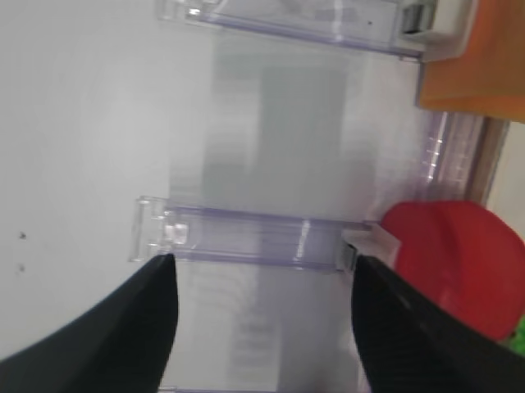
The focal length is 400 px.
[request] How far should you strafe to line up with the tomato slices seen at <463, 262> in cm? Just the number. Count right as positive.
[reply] 9.9
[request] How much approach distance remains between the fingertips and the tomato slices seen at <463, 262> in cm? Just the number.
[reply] 6.9
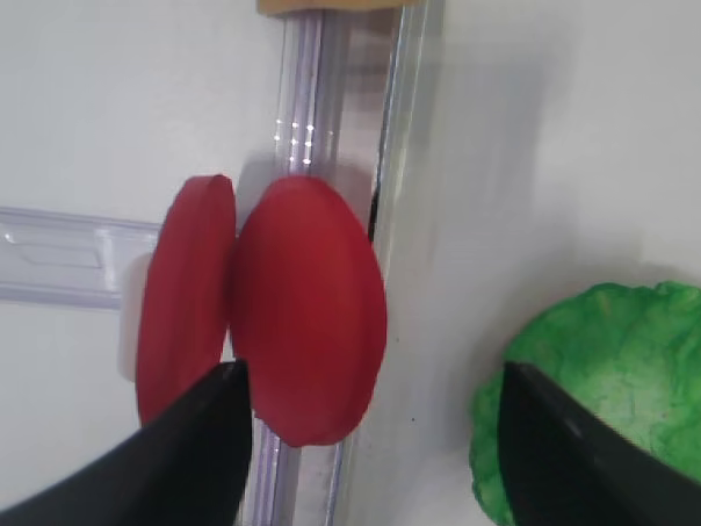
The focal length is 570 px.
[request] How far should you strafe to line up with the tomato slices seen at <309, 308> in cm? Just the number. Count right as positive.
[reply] -1.8
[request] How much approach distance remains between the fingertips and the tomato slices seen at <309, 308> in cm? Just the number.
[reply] 3.3
